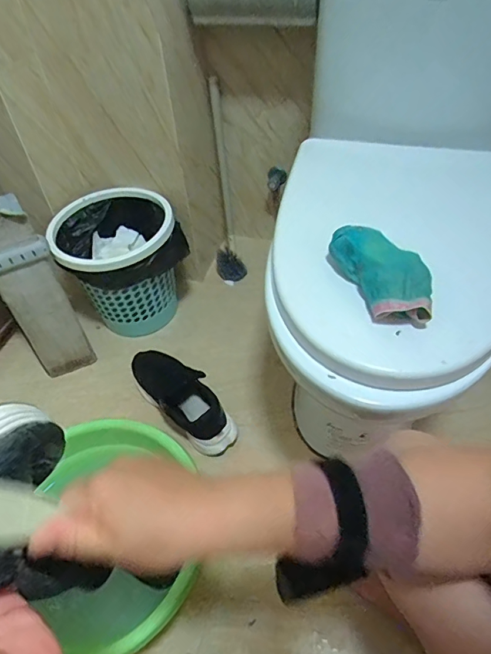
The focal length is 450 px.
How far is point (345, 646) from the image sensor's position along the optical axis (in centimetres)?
67.2

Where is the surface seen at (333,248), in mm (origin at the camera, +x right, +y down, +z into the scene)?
(115, -102, 580)

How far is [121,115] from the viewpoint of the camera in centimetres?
90.5

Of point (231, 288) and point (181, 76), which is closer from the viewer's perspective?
point (181, 76)

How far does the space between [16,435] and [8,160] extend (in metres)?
0.733

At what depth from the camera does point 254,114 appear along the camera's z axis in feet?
3.365

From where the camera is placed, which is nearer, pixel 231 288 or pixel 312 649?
pixel 312 649

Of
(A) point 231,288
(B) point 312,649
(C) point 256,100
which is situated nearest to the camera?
(B) point 312,649

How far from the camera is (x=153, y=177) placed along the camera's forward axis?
0.991 m

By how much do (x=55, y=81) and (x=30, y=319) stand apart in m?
0.476

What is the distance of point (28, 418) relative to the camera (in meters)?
0.406

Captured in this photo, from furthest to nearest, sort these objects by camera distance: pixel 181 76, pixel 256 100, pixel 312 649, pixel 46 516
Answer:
pixel 256 100
pixel 181 76
pixel 312 649
pixel 46 516

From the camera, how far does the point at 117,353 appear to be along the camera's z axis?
1049mm

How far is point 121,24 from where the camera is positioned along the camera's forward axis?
77.7 cm

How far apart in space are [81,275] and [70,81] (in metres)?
0.376

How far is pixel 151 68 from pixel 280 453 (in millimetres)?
765

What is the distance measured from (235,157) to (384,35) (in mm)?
449

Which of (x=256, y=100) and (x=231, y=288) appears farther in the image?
(x=231, y=288)

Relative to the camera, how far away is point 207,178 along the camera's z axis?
110.0 cm

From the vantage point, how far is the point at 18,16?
78.7 cm

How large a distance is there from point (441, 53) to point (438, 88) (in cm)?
10.3

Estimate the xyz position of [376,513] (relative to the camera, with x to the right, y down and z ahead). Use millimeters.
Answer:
(90, 129, 307)

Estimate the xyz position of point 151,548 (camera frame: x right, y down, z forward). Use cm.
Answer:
(-6.3, 14.7, 29.7)
